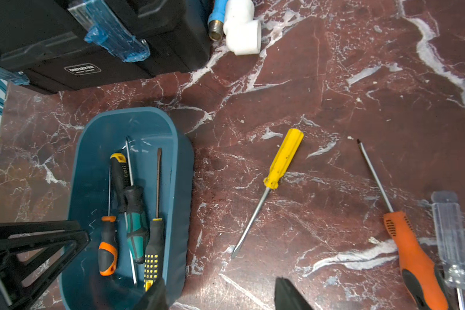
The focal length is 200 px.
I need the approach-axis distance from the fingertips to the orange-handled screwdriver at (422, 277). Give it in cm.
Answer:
5.2
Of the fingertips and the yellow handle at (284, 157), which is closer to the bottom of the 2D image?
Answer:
the fingertips
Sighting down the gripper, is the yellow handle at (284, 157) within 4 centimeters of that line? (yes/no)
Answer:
no
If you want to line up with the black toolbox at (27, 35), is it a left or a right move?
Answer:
left
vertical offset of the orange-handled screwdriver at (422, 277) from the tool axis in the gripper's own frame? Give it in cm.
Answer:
down 5.7
